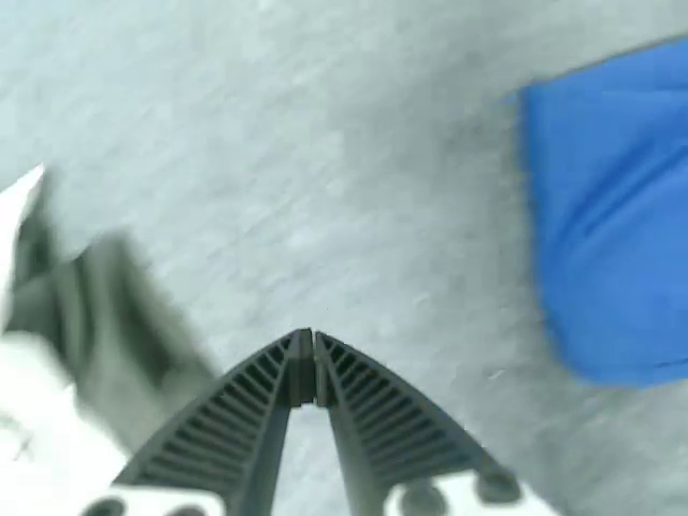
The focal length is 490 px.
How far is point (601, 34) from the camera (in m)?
0.223
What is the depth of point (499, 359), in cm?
25.5
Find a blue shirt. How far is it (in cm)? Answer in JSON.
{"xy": [612, 246], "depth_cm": 24.0}
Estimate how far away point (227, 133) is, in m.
0.245
